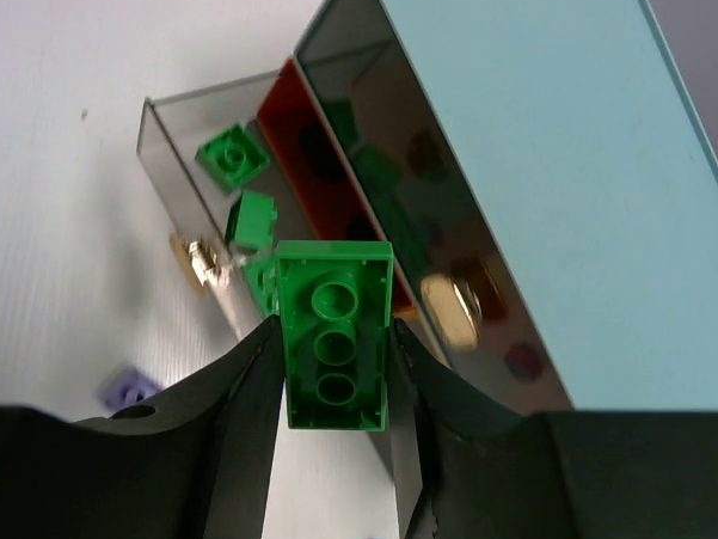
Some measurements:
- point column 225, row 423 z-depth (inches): 3
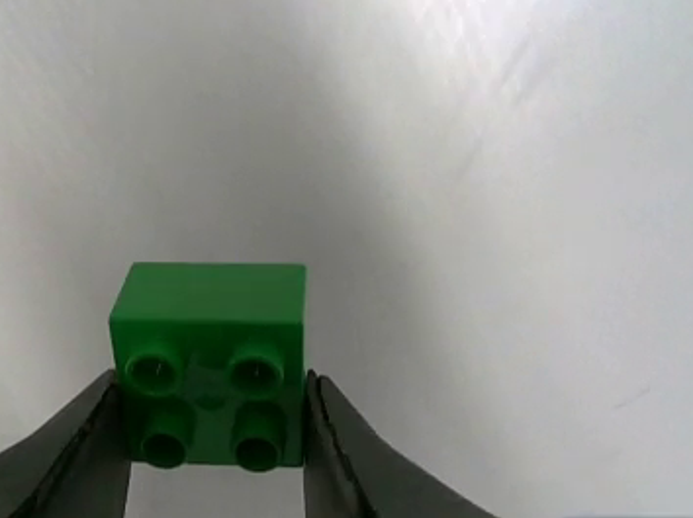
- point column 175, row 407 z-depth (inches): 5
